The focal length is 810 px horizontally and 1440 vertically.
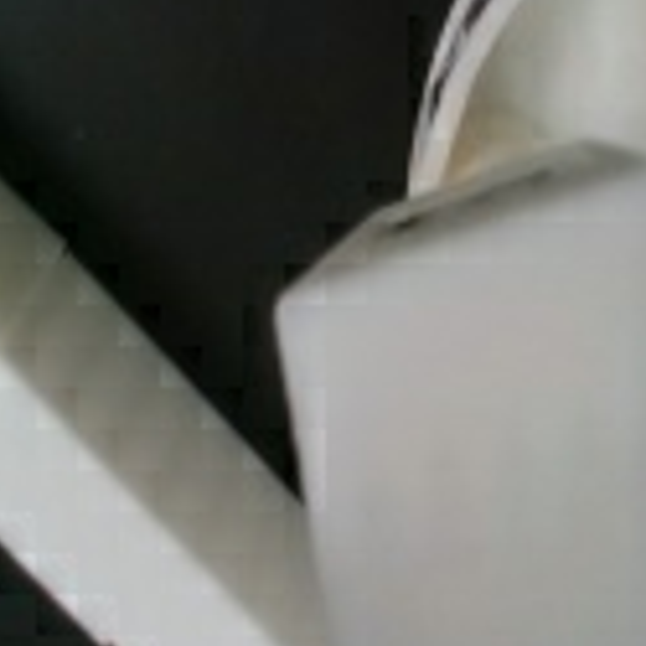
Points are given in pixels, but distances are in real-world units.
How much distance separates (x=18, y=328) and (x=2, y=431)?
0.037 ft

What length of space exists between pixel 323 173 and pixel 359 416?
9.9cm

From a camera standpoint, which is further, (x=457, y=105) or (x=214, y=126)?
(x=214, y=126)

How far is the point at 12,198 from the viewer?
0.18 metres

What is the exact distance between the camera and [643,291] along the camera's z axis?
0.227ft

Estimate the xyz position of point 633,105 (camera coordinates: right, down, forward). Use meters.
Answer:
(0.058, -0.023, 0.148)

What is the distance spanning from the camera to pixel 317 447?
0.251 ft

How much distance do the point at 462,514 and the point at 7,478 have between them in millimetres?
111

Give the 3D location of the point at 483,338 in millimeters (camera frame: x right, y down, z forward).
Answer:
(14, 1, 72)

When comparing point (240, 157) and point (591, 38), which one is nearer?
point (591, 38)

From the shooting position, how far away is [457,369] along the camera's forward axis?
0.07 metres

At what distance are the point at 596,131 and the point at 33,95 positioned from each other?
0.11 metres

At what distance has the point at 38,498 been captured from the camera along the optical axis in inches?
6.32

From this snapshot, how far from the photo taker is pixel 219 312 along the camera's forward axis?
0.597 feet

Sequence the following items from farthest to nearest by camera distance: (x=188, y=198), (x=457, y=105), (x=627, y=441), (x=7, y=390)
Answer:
(x=188, y=198) > (x=7, y=390) > (x=457, y=105) > (x=627, y=441)

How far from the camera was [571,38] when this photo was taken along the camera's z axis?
0.480 ft

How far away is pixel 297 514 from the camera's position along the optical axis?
0.19 metres

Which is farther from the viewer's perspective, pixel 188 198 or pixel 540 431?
pixel 188 198

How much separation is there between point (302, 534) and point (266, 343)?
0.03 metres

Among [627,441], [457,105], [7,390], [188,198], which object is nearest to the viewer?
[627,441]

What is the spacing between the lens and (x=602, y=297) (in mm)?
70

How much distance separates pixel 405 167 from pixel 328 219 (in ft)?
0.06

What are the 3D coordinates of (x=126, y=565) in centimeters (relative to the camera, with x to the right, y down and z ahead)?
(-3.7, 2.6, 16.2)
